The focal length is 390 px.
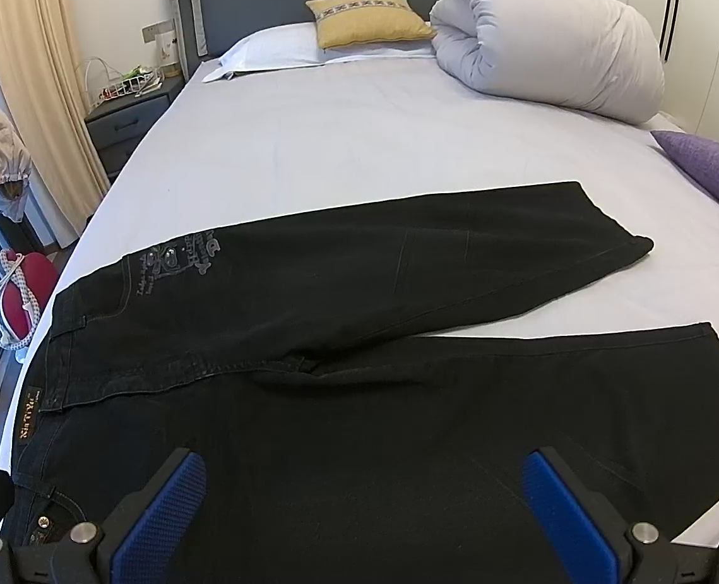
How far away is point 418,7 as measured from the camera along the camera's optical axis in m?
1.474

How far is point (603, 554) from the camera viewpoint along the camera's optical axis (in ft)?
0.183

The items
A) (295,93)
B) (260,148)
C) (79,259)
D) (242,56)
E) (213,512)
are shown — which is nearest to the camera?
(213,512)

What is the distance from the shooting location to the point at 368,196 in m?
0.570

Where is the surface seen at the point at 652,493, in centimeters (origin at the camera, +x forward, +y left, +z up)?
(25.0, -27.8, -18.0)

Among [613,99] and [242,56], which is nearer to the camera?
[613,99]

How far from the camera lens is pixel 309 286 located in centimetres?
43.0

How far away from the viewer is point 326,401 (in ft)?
1.112

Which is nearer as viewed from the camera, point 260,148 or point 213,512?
point 213,512

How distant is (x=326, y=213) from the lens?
20.91 inches

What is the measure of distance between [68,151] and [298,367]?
169.5 centimetres

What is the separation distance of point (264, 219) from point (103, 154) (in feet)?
5.180

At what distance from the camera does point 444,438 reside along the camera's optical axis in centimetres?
31.1

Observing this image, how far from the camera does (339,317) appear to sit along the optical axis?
39.1cm

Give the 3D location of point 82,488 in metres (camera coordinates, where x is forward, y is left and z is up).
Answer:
(0.263, 0.266, -0.178)

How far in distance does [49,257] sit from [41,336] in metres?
1.376

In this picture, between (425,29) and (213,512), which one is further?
(425,29)

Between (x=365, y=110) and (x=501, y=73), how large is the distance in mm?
388

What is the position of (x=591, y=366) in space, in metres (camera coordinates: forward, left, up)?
(0.350, -0.244, -0.072)

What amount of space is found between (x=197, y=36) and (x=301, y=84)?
2.992ft

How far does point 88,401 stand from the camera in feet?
1.085

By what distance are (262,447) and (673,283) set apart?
583mm

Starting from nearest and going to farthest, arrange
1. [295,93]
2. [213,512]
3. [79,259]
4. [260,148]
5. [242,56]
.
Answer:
[213,512] < [79,259] < [260,148] < [295,93] < [242,56]
